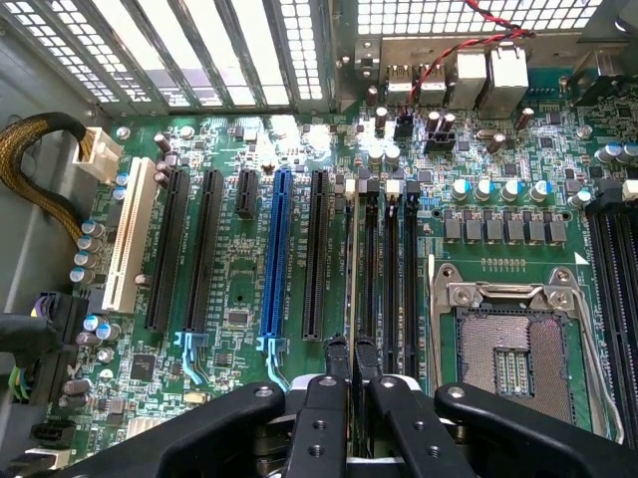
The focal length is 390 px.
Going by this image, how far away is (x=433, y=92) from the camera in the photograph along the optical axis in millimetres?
214

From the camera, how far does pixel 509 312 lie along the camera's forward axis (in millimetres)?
186

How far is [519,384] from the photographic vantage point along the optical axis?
0.179 meters

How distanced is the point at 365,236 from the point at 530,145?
0.345 feet

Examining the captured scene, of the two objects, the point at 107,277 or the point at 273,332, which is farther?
the point at 107,277

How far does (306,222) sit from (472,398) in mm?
133

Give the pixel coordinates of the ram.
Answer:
[351,268]

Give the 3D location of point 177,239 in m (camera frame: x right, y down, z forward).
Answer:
(-0.077, -0.002, 0.214)

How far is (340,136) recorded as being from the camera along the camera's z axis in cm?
22.6

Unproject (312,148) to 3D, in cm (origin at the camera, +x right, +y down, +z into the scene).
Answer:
(-0.3, -5.4, 22.6)

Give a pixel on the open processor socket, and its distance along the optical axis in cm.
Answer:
[508, 349], 18.3 cm

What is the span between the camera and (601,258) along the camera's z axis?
0.188 meters

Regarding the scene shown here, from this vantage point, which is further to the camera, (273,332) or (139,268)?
(139,268)

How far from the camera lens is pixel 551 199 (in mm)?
204

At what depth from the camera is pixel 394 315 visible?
0.629 feet

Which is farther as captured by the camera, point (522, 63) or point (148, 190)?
point (148, 190)

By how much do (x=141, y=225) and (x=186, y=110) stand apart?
0.258 feet

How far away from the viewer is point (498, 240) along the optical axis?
0.195 meters

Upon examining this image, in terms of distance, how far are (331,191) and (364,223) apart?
0.026m
